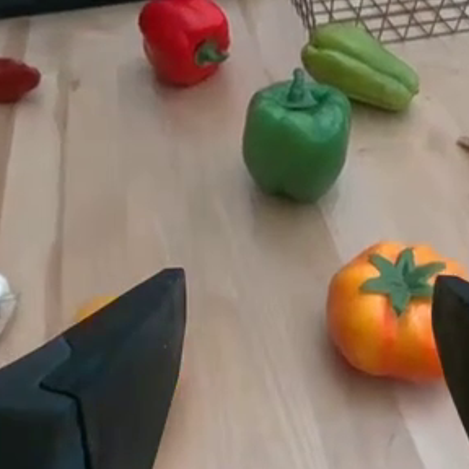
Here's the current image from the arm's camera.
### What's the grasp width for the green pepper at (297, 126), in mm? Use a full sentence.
The green pepper at (297, 126) is approximately 69 mm in width.

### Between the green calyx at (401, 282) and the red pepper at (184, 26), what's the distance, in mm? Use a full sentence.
Going straight from the green calyx at (401, 282) to the red pepper at (184, 26) covers 301 mm.

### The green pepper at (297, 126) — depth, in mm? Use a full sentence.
Measured from the camera, the green pepper at (297, 126) is 341 mm away.

